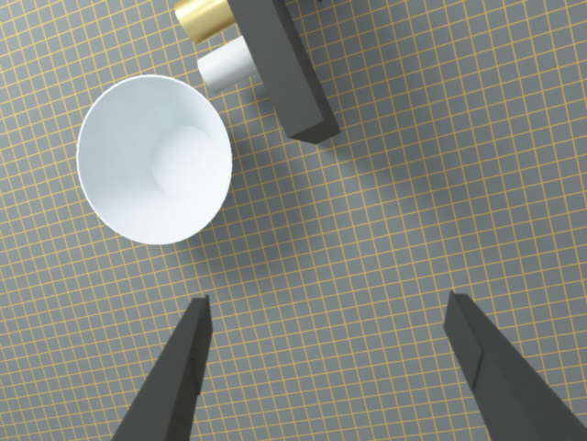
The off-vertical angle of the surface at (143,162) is 33 deg.
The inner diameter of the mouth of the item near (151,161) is 143 millimeters.
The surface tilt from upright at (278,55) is 90 deg.
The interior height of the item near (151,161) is 66 millimeters.
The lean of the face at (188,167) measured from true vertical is 90 deg.
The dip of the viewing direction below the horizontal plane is 77 deg.
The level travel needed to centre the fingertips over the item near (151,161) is 189 millimeters.
